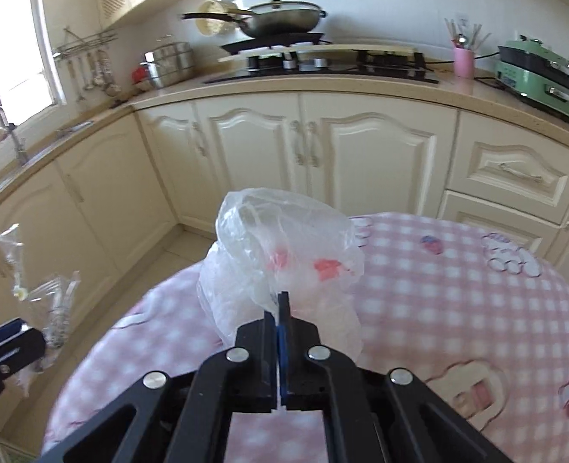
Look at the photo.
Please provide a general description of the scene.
The scene shows a kitchen with cream-coloured cabinets beneath a curved counter that holds a stove, cookware and other items. In the foreground, a black gripper reaches towards a crumpled white bag on a table with a purple and white checked covering.

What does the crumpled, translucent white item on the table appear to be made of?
It appears to be made of thin plastic.

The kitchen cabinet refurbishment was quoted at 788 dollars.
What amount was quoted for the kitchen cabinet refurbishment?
788 dollars.

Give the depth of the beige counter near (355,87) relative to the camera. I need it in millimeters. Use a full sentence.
Looking through the camera, the beige counter near (355,87) is about 545 mm away.

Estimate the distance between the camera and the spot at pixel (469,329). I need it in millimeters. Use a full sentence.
Looking through the camera, the spot at pixel (469,329) is about 162 mm away.

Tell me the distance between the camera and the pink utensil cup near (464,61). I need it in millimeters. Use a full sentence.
From the viewpoint of this photo, the pink utensil cup near (464,61) is 612 mm away.

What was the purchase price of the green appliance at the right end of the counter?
The photo does not show what the green appliance cost, so I cannot tell.

